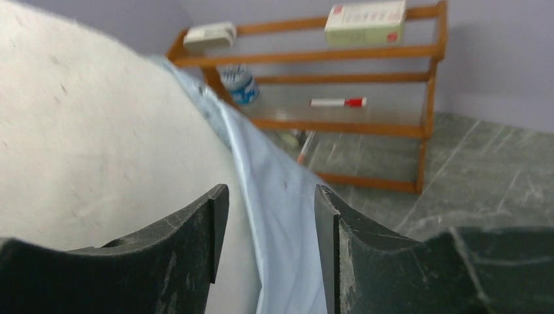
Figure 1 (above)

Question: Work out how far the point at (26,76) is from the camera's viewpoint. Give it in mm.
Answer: 178 mm

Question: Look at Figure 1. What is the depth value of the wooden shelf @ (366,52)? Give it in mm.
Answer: 426 mm

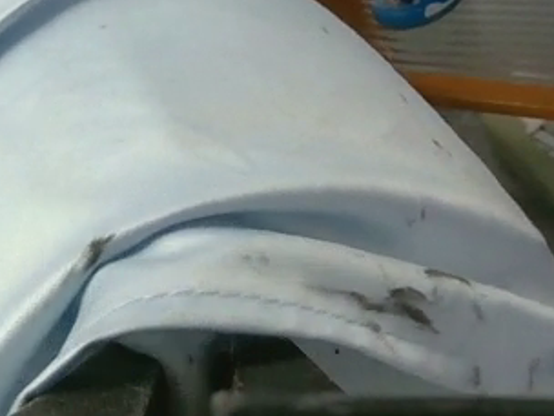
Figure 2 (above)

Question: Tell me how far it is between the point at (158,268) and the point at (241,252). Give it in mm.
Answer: 13 mm

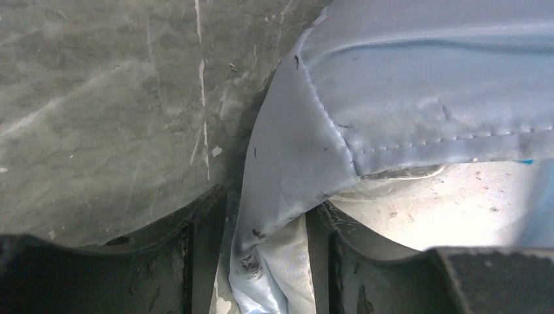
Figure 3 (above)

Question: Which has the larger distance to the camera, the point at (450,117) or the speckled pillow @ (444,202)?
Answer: the speckled pillow @ (444,202)

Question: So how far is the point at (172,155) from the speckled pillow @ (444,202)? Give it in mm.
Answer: 198 mm

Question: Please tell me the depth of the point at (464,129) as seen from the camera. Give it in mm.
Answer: 85 mm

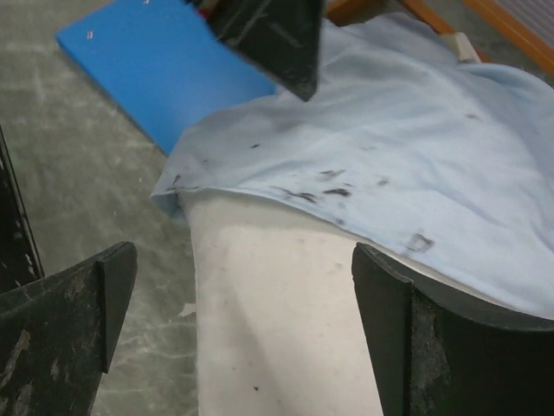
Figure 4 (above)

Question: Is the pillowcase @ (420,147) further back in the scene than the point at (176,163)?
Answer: no

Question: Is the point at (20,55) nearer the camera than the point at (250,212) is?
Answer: no

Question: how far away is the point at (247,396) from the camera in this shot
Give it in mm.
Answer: 205 mm

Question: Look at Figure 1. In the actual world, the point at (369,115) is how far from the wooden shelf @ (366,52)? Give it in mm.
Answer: 138 mm

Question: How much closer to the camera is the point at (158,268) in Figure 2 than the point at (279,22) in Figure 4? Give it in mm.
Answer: 89 mm

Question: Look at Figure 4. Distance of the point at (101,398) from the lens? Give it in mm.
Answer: 320 mm

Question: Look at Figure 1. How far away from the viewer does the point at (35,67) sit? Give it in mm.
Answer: 181 mm

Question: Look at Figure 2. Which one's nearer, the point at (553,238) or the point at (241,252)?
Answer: the point at (241,252)

